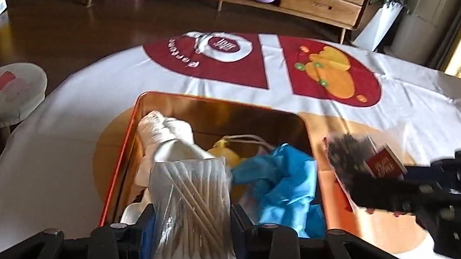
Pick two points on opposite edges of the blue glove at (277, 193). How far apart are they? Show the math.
Actual size ≈ 6.3 cm
Opposite edges: (244, 198), (316, 188)
Size in pixels = √((316 − 244)² + (198 − 188)²) = 73 px
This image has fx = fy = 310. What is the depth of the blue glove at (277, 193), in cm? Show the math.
Distance = focal length × actual size / size in pixels = 310 × 6.3 / 73 = 26.8 cm
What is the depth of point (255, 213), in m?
0.248
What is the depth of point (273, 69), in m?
0.507
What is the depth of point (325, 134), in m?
0.410
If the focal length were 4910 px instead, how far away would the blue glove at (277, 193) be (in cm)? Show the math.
Distance = focal length × actual size / size in pixels = 4910 × 6.3 / 73 = 423.7 cm
